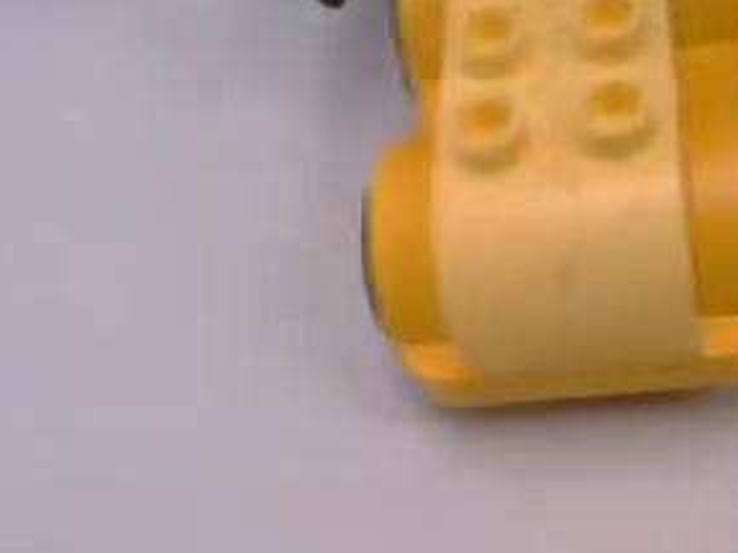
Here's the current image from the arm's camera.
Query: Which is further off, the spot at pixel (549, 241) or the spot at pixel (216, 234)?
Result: I'd go with the spot at pixel (216, 234).
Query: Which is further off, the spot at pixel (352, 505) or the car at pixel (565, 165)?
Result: I'd go with the spot at pixel (352, 505).
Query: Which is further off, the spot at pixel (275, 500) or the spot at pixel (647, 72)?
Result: I'd go with the spot at pixel (275, 500).
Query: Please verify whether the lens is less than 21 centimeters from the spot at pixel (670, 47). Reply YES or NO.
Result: YES
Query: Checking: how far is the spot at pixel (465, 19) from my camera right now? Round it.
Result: The spot at pixel (465, 19) sits about 14 centimeters away.
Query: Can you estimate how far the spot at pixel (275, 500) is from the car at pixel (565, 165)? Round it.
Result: It's about 7 centimeters.
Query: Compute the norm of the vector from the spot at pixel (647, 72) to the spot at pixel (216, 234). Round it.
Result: Roughly 9 centimeters.
